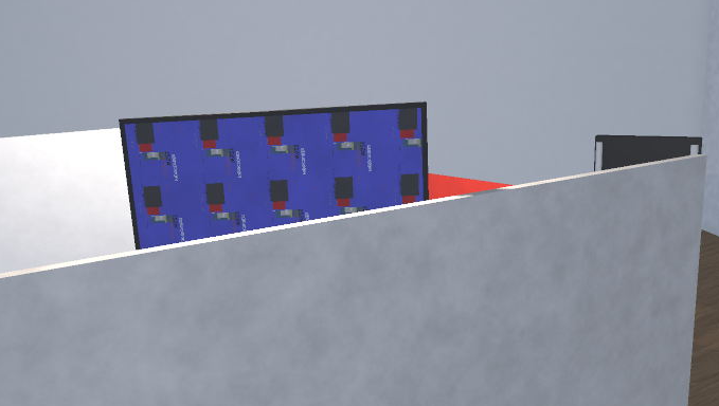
Q1. What's the distance to the spot at pixel [138, 162] from the camera position? In centimetres, please. No need to be exact.
A1. 101

Q2. I need to know which of the spot at pixel [221, 217] and the spot at pixel [111, 137] is farther from the camera.
A2. spot at pixel [111, 137]

Q3. Find the distance between the spot at pixel [594, 191] and the camera. In centimetres, please. No need to be exact.
A3. 107

Q4. What depth does the camera see the spot at pixel [176, 184] at? In centimetres, please. No need to be exact.
A4. 102

